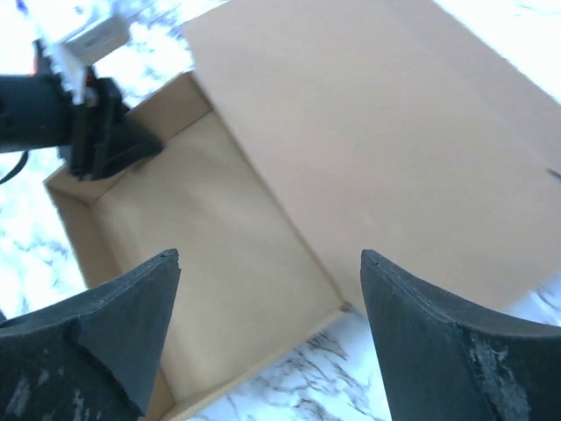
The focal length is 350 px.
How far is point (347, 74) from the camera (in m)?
0.306
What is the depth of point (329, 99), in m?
0.298
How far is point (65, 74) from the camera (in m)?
0.245
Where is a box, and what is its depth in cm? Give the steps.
Pixel: (331, 132)
Opposite edges: (77, 255), (543, 93)
Size in the image = sqrt((543 - 77)^2 + (255 - 93)^2) = 493 px
Real size ≈ 44.1 cm
Depth = focal length * real size / size in the image = 350 * 44.1 / 493 = 31.3 cm
